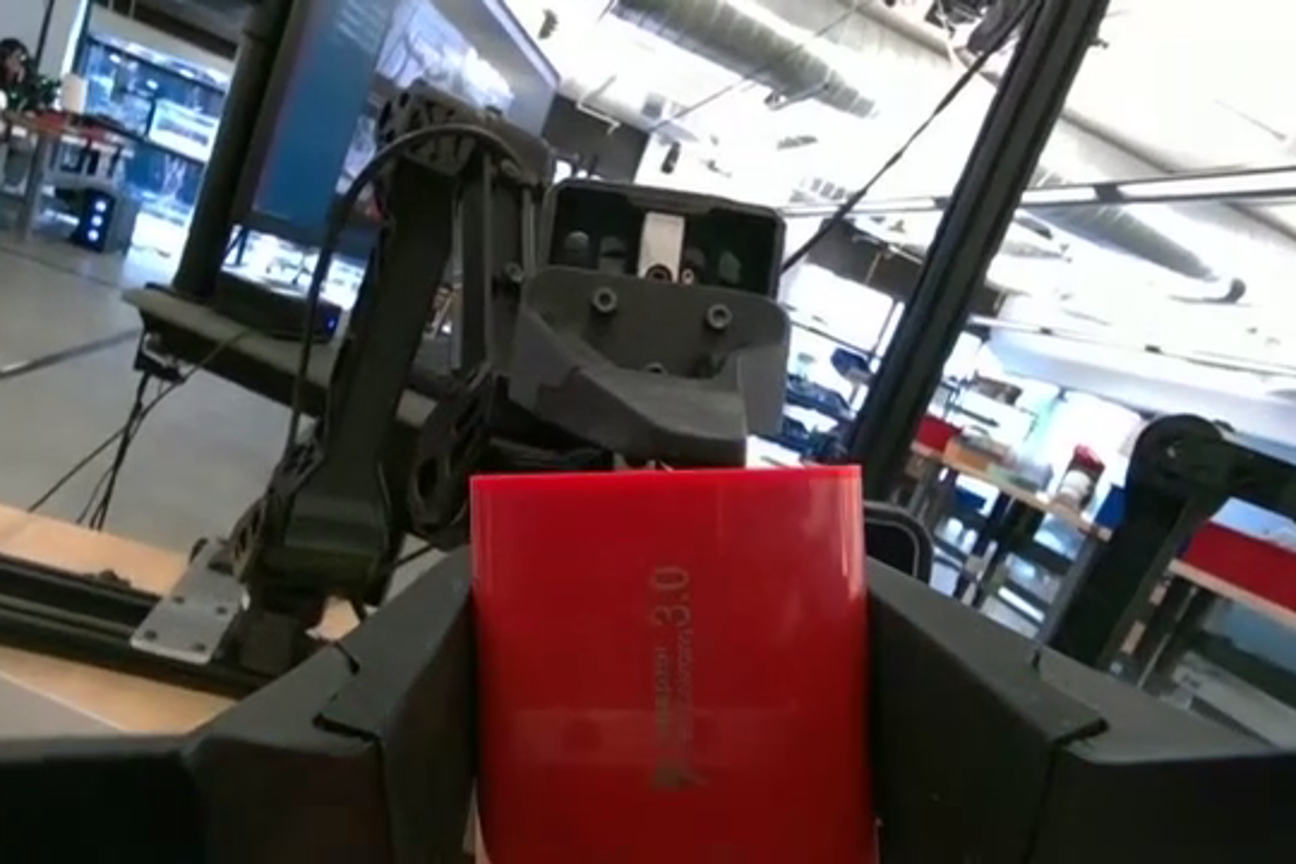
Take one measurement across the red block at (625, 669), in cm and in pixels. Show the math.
Actual size ~ 4.3 cm
Edge pixels: (476, 674), (867, 663)
Size in the image = sqrt((867 - 476)**2 + (674 - 663)**2) = 391 px
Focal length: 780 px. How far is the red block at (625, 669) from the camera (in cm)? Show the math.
Distance from the camera = focal length * actual size / size in the image = 780 * 4.3 / 391 = 8.6 cm
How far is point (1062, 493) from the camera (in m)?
4.356
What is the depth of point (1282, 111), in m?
3.525
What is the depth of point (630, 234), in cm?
18.5
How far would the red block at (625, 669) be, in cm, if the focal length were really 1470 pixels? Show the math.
Distance from the camera = focal length * actual size / size in the image = 1470 * 4.3 / 391 = 16.2 cm
